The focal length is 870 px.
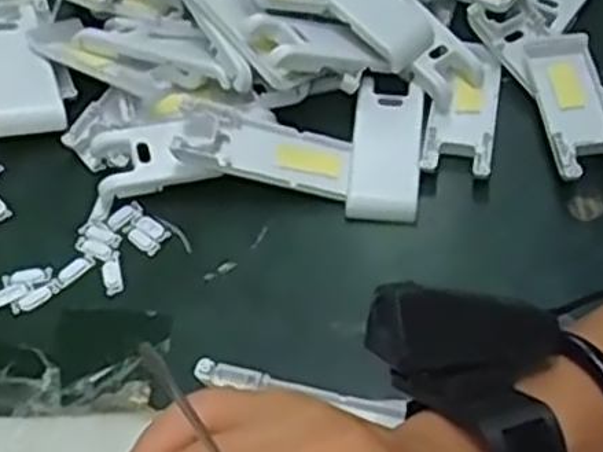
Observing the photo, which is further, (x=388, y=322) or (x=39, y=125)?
(x=39, y=125)

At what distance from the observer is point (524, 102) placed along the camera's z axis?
50.6 centimetres

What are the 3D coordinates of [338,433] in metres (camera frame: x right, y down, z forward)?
(0.011, 0.060, 0.248)

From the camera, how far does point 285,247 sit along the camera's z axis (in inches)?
18.33

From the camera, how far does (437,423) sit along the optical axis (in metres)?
0.306

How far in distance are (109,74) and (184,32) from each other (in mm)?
49

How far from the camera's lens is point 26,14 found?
56.0cm

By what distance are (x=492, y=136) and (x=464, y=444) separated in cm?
23.8

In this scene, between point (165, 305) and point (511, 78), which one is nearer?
point (165, 305)

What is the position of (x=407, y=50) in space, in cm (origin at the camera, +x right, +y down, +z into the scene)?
(6.1, -10.0, 50.3)

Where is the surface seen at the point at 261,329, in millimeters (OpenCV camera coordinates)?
(-20, 53, 442)

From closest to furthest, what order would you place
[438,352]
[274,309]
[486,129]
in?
[438,352] → [274,309] → [486,129]

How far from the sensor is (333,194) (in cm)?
47.7

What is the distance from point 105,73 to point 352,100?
0.456 ft

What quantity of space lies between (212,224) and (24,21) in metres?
0.186

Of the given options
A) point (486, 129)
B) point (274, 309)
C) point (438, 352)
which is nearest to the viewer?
point (438, 352)

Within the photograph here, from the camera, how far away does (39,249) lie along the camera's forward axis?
47.2 cm

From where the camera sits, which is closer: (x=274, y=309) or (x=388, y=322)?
(x=388, y=322)

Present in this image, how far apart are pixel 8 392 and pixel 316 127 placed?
215 millimetres

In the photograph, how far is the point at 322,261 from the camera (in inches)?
18.18

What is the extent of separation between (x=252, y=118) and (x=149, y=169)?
0.065m

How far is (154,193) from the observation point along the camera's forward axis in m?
0.484

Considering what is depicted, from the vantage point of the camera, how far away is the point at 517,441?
0.293 metres
